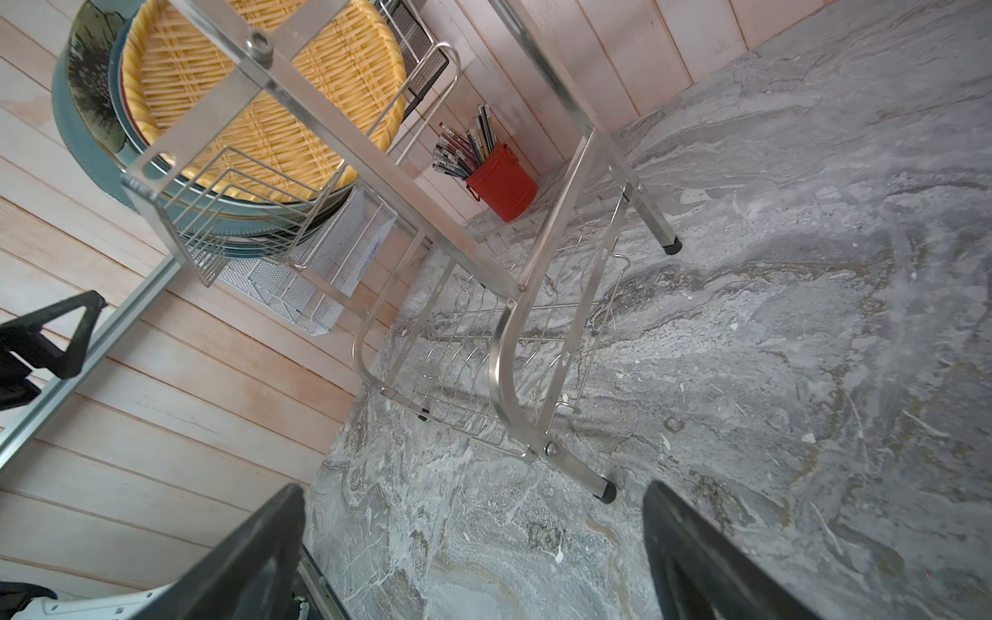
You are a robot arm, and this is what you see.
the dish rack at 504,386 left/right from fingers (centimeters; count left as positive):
-2.2
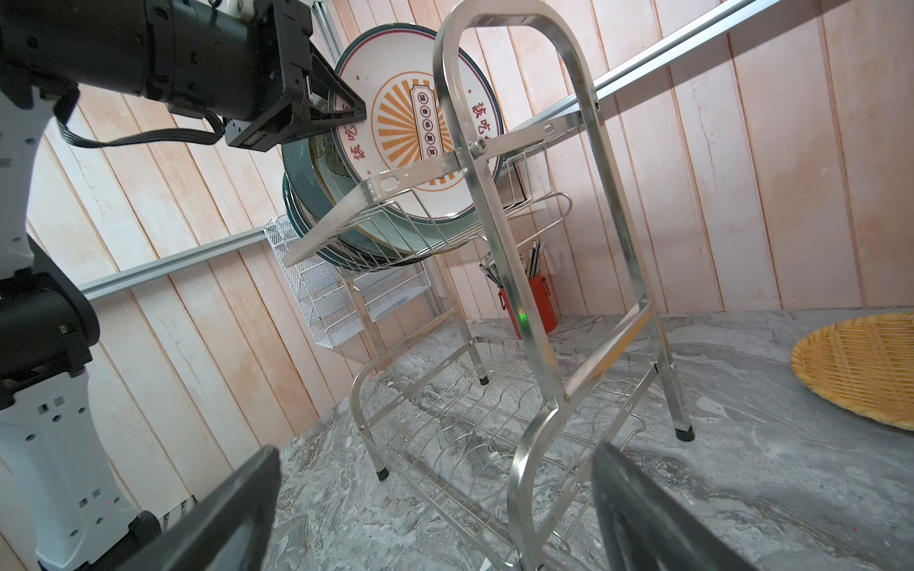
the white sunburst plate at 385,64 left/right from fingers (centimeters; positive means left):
4.2
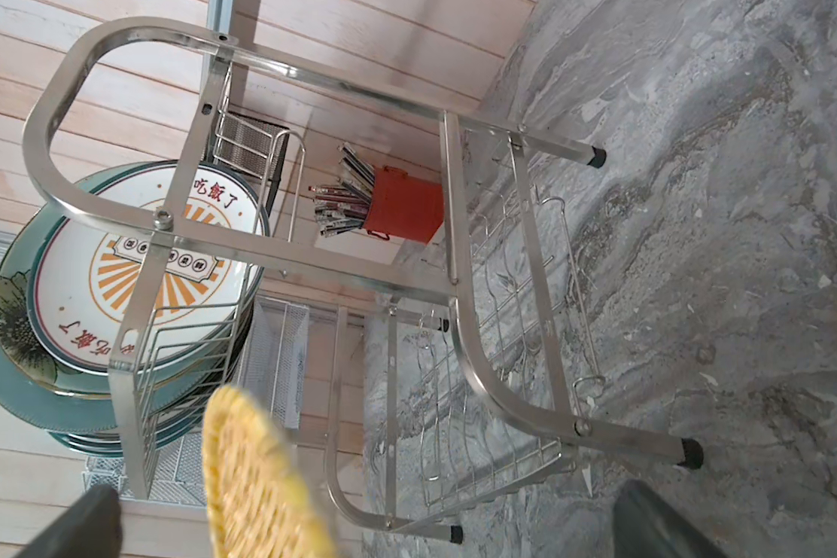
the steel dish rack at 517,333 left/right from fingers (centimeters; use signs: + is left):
-15.9
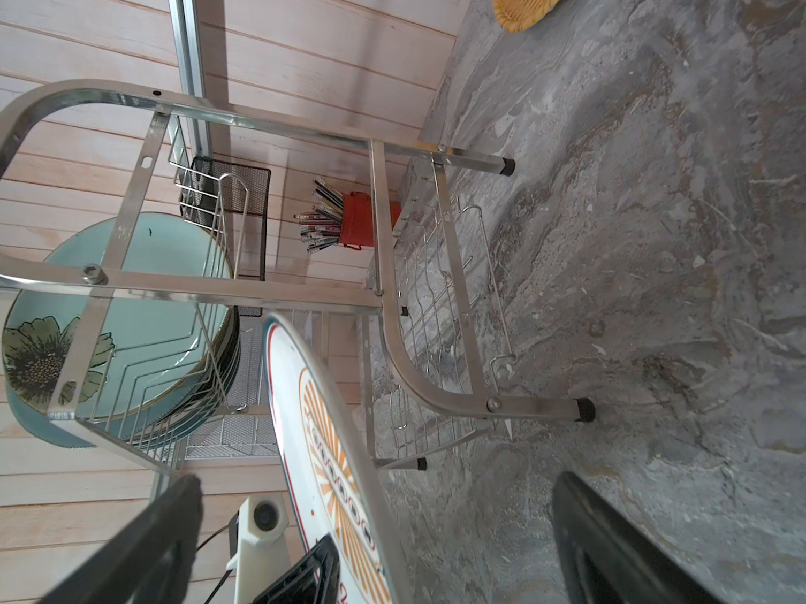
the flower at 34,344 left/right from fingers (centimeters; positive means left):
30.0
